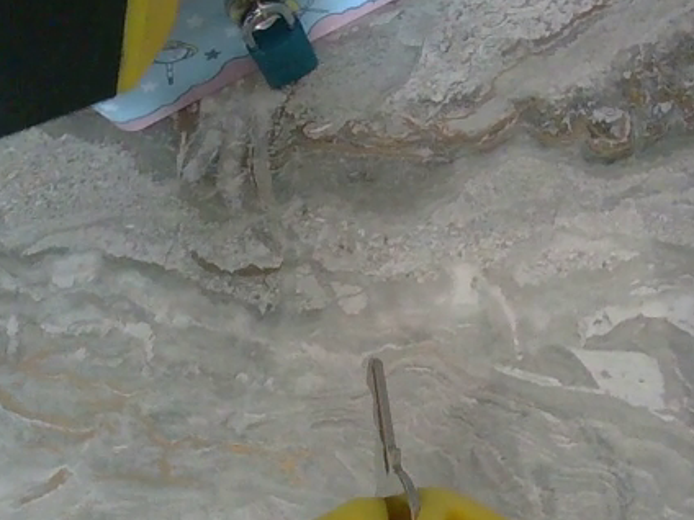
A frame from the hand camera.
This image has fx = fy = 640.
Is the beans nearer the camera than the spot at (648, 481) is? not visible
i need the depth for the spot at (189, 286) 27.7cm
